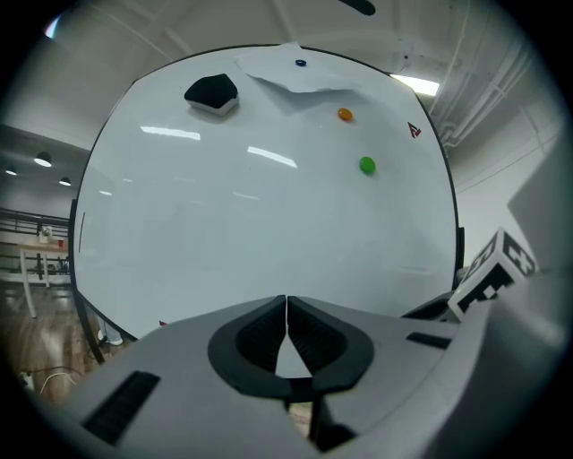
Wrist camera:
Roughly how far is the spot at x=269, y=244 from the spot at x=269, y=184 in the actual scene?
Answer: 3.5 inches.
Roughly how far is the spot at x=279, y=282 from the spot at x=262, y=258 in the actual scene?
Answer: 1.7 inches.
Roughly how far is the spot at x=341, y=206 from the spot at x=295, y=242 in the actual scene?
Answer: 3.5 inches.
Guess how far the spot at x=219, y=280 is from the lens.
Answer: 7.1 inches.
